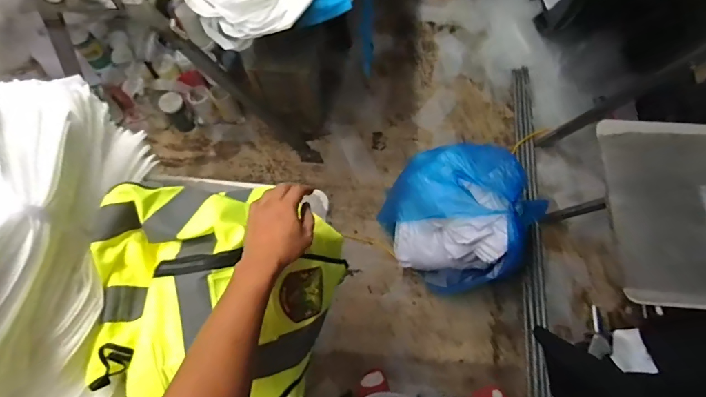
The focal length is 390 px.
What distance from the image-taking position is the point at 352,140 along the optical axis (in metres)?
1.75

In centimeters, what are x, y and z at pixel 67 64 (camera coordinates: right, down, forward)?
(-96.4, -45.4, 131.2)

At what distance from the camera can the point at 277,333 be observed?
0.56m

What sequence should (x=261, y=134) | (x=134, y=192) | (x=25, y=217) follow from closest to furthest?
(x=25, y=217) < (x=134, y=192) < (x=261, y=134)

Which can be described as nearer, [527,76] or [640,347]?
[640,347]

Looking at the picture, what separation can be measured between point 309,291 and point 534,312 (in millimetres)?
1249

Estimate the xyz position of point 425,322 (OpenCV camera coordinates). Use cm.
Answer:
(28.2, 48.2, 150.2)

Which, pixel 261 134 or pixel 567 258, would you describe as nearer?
pixel 567 258

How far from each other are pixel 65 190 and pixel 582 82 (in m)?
2.24

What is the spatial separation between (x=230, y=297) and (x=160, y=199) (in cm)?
22.4

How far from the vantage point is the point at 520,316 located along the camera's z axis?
1535 mm

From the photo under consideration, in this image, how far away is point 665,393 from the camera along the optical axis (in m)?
0.71

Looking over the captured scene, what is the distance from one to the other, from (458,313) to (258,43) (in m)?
1.27

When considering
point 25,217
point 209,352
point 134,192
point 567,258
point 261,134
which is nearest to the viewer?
point 209,352

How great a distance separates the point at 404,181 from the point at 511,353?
30.70 inches

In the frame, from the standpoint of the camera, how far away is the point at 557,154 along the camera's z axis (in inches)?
68.77

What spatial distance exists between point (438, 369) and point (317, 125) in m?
1.09

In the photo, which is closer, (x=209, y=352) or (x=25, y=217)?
(x=209, y=352)

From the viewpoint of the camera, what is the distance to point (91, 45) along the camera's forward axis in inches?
64.51

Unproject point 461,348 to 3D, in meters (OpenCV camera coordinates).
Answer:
(0.411, 0.568, 1.468)

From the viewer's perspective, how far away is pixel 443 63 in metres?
1.97

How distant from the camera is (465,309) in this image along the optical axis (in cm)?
151.3

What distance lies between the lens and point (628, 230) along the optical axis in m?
0.83
